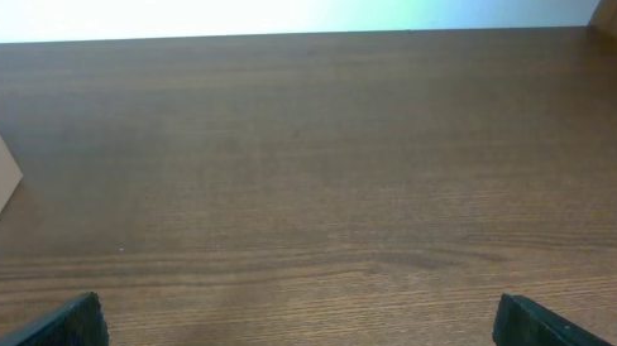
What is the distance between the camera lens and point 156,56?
20.73 inches

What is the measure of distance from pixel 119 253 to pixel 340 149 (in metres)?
0.207

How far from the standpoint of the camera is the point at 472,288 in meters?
0.277

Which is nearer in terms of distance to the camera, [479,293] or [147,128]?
[479,293]

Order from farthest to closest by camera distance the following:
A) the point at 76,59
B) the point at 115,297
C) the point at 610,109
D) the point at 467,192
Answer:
the point at 76,59, the point at 610,109, the point at 467,192, the point at 115,297

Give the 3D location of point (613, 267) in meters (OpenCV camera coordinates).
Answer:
(0.217, 0.067, 0.293)

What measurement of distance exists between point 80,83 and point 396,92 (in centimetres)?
36.6

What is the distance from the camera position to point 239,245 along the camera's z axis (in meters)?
0.298

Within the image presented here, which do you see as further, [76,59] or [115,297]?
[76,59]

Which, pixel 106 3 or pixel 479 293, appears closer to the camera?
pixel 479 293

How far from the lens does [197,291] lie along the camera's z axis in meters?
0.269

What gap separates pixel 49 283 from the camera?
0.269 meters

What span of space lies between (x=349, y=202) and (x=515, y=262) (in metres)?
0.127

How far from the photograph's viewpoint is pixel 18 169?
339 mm

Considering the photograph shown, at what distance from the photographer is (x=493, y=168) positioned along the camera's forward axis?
372 mm

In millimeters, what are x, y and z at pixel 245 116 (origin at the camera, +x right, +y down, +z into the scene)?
(-65, -59, 426)

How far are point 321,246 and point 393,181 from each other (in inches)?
3.84

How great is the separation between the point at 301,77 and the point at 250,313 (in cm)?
31.1

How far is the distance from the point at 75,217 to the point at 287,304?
0.594ft

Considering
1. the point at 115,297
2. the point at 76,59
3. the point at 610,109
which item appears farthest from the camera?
the point at 76,59

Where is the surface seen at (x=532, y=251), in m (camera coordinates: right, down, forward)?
(0.164, 0.058, 0.302)

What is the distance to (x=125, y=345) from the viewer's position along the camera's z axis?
0.787ft

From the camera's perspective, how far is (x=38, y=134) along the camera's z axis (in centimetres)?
39.3
